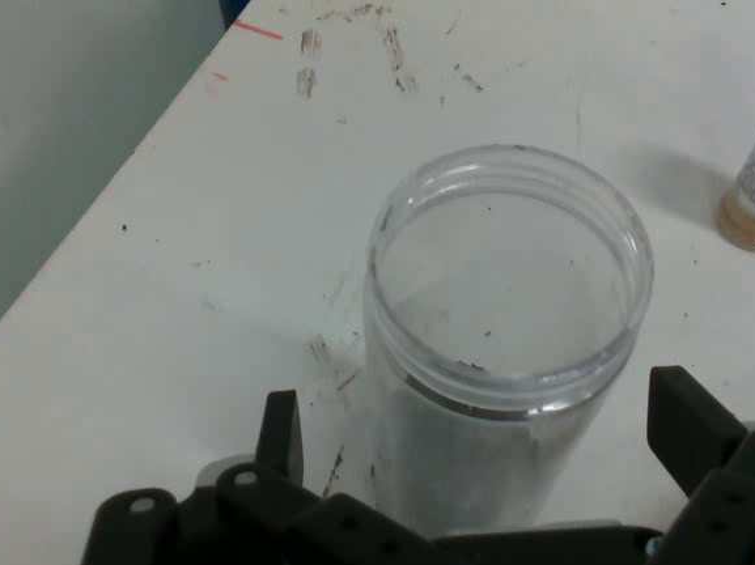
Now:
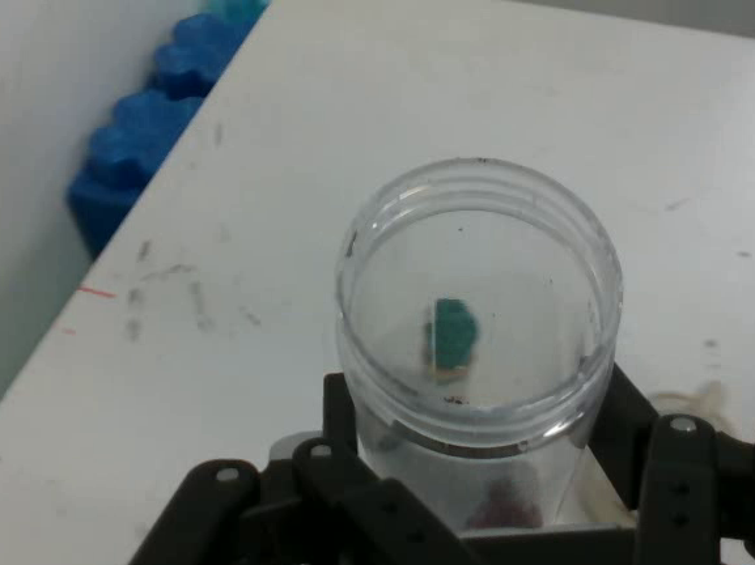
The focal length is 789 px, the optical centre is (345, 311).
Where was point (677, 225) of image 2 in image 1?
out of view
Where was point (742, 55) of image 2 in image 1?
out of view
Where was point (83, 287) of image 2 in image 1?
[240, 22]
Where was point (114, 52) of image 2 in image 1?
out of view
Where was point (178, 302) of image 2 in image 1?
[368, 52]
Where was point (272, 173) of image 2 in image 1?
out of view
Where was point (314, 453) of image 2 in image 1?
on the gripper
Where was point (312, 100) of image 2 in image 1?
out of view
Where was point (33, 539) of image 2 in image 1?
[167, 337]
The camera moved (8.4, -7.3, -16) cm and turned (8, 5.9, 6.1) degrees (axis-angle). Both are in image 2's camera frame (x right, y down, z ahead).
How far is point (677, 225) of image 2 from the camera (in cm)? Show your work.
Match in image 1: out of view, so can't triangulate
Depth ≈ 65.6 cm
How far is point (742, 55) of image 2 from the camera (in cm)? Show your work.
Match in image 1: out of view, so can't triangulate
Depth ≈ 78.3 cm
